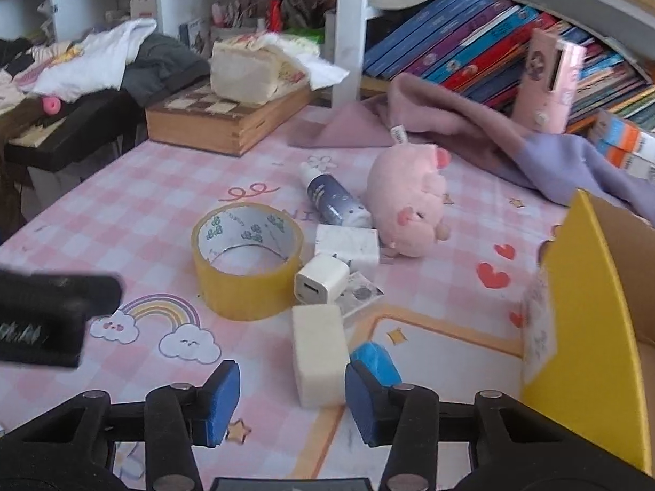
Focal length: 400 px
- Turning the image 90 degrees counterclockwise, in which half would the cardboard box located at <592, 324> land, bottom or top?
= top
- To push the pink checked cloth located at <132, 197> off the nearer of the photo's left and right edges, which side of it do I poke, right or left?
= right
